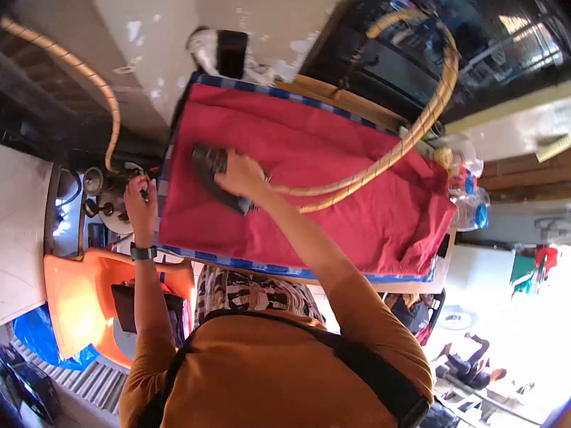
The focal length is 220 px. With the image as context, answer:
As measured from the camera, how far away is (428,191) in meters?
0.636

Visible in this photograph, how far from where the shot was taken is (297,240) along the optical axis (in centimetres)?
39.6

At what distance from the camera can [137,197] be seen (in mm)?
360

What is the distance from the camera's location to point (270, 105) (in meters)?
0.562

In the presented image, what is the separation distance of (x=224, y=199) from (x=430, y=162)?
0.688 meters

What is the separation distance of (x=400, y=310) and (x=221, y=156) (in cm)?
94.1

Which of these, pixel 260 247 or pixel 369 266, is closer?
pixel 260 247

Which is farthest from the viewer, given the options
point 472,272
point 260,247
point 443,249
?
point 472,272

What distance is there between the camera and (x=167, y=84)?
1.220 feet

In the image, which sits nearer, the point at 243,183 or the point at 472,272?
the point at 243,183

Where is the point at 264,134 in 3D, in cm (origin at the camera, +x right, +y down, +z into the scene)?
(-5.6, -21.1, 55.8)

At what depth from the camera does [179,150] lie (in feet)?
1.634

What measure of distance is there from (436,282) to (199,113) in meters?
1.105

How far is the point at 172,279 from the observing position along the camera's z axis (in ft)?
2.505

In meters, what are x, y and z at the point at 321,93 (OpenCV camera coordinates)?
(0.119, -0.388, 0.628)

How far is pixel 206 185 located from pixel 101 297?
731mm

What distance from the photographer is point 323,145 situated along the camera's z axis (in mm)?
589

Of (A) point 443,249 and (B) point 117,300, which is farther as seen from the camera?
(A) point 443,249

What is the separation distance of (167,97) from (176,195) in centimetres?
24.2

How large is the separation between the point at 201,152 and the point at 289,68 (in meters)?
0.371

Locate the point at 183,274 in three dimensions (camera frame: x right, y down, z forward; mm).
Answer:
(-404, 246, 791)

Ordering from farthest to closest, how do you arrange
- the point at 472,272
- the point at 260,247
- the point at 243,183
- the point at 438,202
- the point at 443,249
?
1. the point at 472,272
2. the point at 443,249
3. the point at 438,202
4. the point at 260,247
5. the point at 243,183

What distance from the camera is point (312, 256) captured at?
39.0 centimetres
